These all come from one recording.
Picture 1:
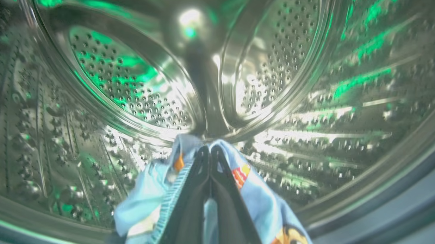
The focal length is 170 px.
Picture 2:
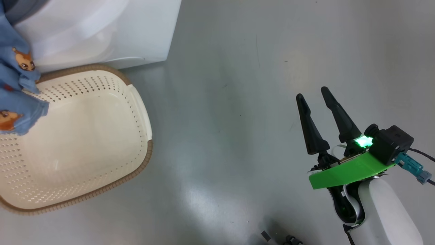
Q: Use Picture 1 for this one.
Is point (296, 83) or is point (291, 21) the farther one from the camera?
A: Point (296, 83).
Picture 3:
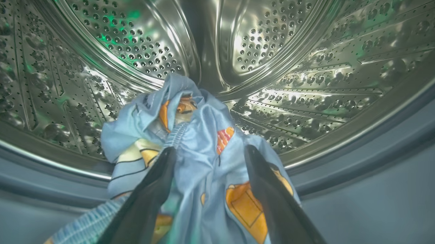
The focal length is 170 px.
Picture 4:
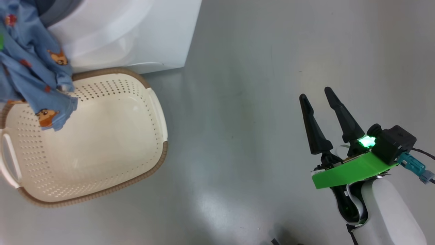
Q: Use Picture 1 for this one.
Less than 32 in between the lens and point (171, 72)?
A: Yes.
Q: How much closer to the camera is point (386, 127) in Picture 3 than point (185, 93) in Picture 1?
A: 9.8 in.
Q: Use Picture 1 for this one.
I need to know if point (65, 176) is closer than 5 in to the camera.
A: No.
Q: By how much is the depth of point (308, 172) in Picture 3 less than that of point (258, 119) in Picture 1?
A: 11.0 in.
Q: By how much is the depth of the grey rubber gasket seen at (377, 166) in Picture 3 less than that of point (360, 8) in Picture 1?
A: 5.5 in.
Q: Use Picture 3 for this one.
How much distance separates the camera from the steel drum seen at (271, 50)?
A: 14.6 in.
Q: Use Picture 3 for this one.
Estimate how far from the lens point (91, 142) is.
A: 9.8 in.
